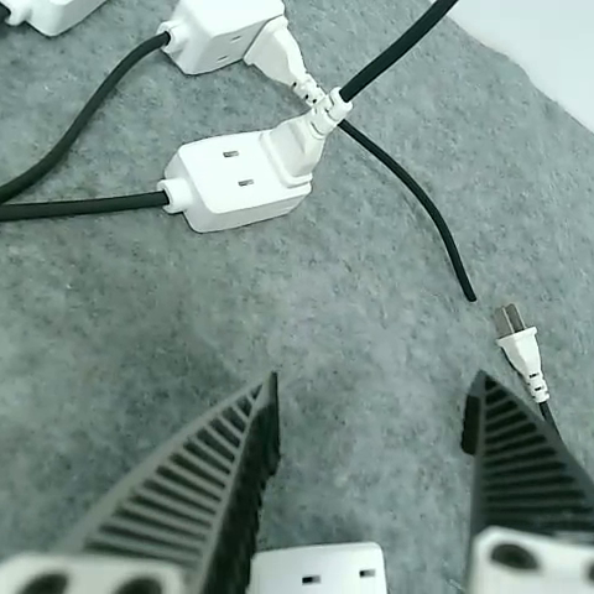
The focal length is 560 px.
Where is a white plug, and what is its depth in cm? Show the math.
Pixel: (235, 180)
Opposite edges: (248, 133), (278, 214)
Apparent span = sqrt((278 - 248)^2 + (214 - 133)^2) = 86 px
True span: about 2.7 cm
Depth = focal length * true span / apparent span = 560 * 2.7 / 86 = 17.6 cm
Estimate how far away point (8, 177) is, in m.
0.142
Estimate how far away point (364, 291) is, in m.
0.200
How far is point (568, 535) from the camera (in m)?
0.079
